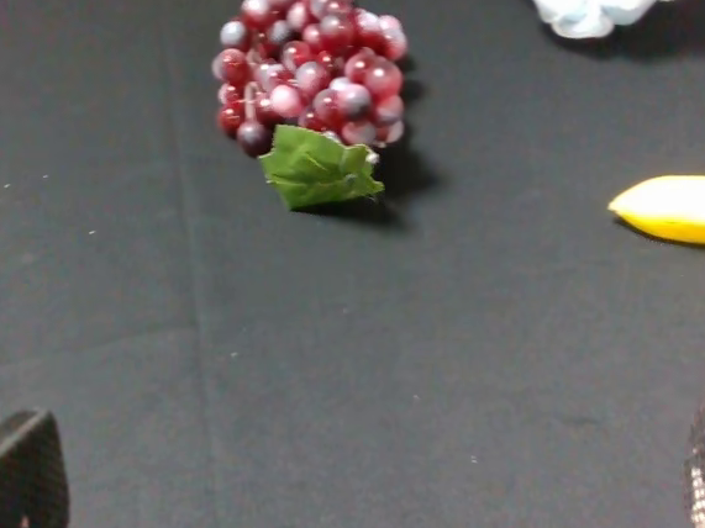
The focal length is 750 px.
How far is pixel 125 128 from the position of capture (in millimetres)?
459

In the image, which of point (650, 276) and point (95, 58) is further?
point (95, 58)

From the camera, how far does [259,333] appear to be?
0.391 m

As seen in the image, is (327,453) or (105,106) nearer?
(327,453)

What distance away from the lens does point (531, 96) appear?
48.3 cm

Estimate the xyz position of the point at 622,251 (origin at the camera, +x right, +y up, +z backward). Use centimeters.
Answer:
(15.2, 0.7, -42.4)

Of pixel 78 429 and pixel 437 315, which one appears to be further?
pixel 437 315

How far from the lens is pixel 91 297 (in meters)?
0.399

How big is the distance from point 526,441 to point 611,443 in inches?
1.62

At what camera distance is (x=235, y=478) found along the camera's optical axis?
35.2cm

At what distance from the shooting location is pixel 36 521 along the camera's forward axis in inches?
3.96

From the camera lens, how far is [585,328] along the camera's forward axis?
0.399 meters

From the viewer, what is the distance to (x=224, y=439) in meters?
0.361

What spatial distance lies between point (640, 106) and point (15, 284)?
0.386 m

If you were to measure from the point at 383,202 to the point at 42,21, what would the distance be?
266 mm

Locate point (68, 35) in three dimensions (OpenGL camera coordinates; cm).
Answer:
(-18.7, 15.1, -49.8)

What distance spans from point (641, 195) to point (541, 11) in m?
0.151

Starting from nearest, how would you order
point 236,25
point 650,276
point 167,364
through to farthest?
point 167,364, point 650,276, point 236,25

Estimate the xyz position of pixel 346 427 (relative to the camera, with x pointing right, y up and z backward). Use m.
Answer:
(-0.003, -0.080, -0.366)

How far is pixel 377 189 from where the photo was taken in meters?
0.413

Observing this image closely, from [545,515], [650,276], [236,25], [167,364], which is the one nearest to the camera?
[545,515]

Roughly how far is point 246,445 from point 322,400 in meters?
0.043

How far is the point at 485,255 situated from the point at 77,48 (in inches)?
11.69
